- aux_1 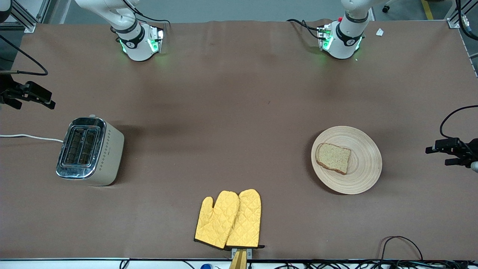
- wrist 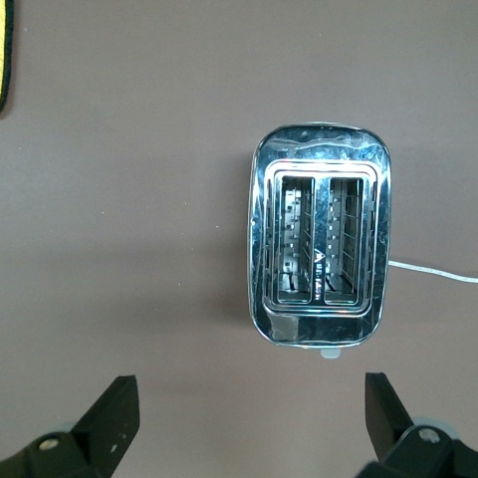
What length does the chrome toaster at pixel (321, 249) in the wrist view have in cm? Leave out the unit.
24.5
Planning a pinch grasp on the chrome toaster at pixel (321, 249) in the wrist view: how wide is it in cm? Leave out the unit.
15.3
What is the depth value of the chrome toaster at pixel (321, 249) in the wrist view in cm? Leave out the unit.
41.8
